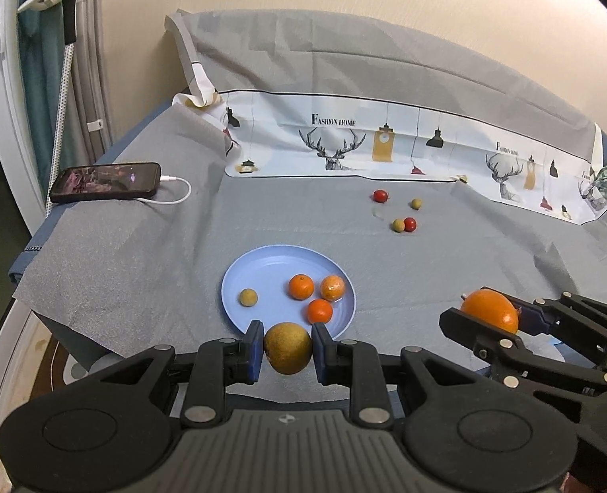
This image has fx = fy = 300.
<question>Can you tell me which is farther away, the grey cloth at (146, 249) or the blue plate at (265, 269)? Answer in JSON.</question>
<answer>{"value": "blue plate"}</answer>
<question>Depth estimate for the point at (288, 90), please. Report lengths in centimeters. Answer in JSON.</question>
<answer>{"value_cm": 69.9}</answer>
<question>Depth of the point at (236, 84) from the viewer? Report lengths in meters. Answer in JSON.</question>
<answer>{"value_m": 0.673}</answer>
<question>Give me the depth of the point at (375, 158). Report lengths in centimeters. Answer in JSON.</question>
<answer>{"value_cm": 82.5}</answer>
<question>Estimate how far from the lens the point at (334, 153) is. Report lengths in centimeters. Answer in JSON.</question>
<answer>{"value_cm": 81.0}</answer>
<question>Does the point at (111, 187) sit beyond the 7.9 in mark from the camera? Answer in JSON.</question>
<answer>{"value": true}</answer>
